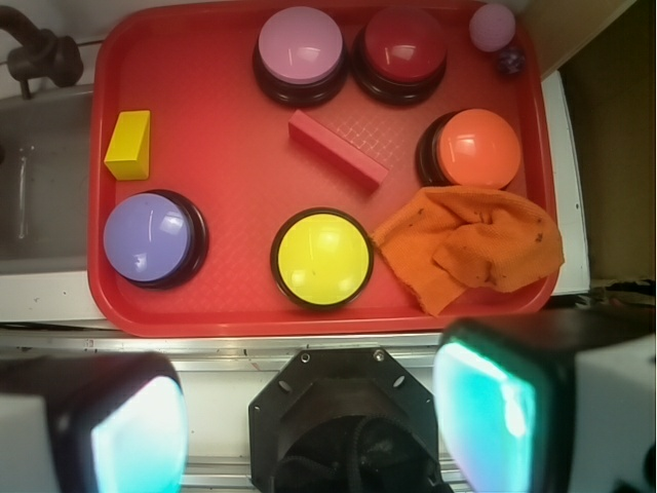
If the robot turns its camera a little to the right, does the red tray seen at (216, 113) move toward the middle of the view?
no
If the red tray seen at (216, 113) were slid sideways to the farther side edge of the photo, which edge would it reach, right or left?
right
